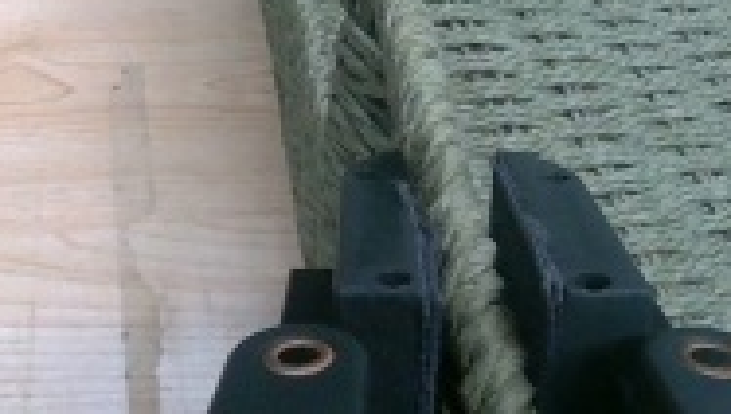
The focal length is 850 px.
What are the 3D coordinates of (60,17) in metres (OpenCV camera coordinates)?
(-0.092, -0.057, 0.256)

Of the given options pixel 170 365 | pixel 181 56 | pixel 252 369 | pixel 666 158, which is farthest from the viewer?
pixel 181 56

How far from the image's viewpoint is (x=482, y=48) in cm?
24.2

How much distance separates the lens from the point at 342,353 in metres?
0.074

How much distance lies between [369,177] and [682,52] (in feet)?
0.597

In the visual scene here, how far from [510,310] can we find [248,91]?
171mm

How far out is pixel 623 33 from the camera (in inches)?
9.91

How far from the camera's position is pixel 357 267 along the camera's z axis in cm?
8.2

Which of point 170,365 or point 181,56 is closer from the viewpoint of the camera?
point 170,365

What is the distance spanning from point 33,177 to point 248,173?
0.056m

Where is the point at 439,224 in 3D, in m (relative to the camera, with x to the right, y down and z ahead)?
(0.008, 0.002, 0.094)

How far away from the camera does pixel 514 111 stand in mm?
231

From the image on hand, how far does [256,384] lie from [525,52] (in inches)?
7.52

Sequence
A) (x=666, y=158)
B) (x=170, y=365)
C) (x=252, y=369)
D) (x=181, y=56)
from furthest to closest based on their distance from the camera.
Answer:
(x=181, y=56) > (x=666, y=158) > (x=170, y=365) > (x=252, y=369)

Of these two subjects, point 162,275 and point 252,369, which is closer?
point 252,369

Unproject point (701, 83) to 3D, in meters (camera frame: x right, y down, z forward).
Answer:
(0.098, -0.036, 0.244)

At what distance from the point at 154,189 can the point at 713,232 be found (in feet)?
0.476

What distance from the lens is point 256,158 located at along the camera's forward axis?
232mm

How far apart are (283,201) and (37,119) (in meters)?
0.073

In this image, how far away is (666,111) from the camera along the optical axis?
23.7 centimetres

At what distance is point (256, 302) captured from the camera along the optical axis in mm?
206

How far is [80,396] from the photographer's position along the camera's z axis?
18.8 cm

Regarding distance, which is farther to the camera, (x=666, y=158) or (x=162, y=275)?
(x=666, y=158)
